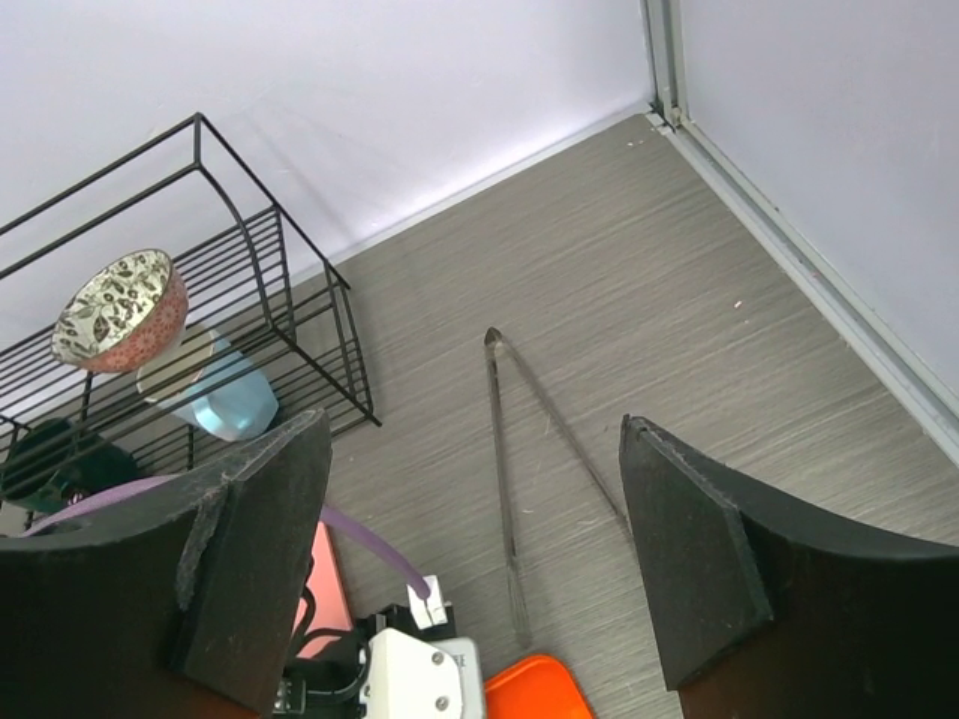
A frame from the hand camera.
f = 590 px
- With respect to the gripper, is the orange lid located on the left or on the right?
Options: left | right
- right
